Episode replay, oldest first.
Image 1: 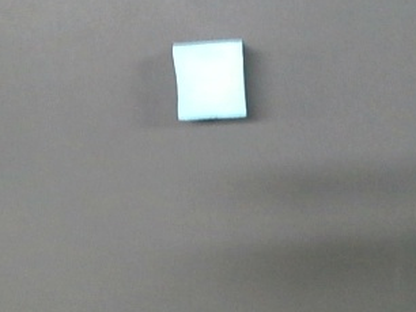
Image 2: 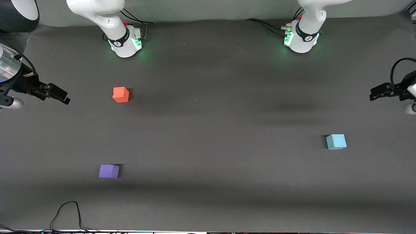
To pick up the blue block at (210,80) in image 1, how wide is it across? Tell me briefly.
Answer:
Roughly 5.8 centimeters.
